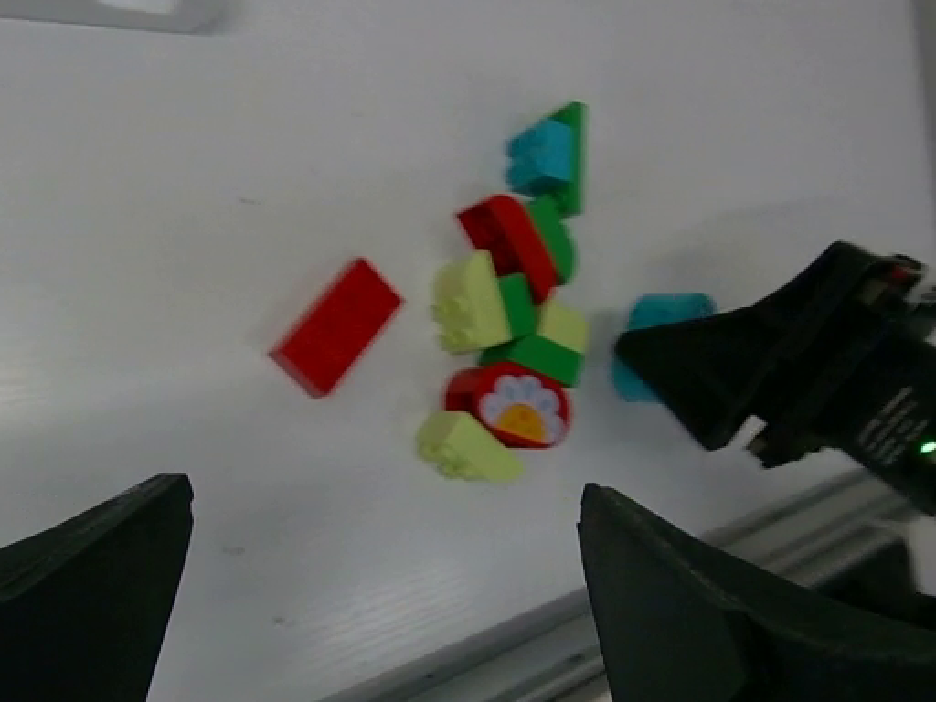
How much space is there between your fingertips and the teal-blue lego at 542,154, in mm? 294 mm
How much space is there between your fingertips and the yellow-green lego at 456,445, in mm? 201 mm
